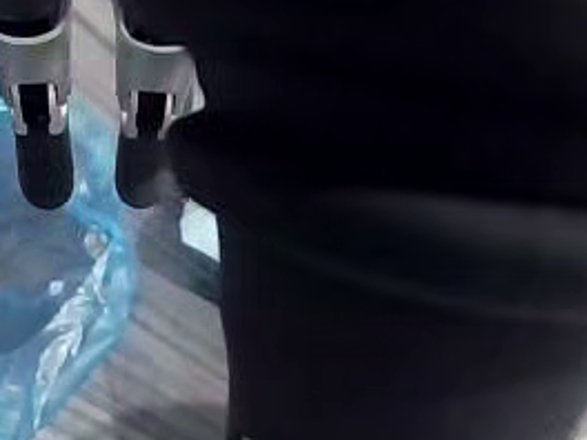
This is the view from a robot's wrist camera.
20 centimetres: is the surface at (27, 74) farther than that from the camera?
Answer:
no
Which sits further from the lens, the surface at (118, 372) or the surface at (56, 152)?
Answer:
the surface at (118, 372)
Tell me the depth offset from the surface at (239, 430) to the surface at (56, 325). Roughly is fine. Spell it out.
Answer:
thirty-nine centimetres
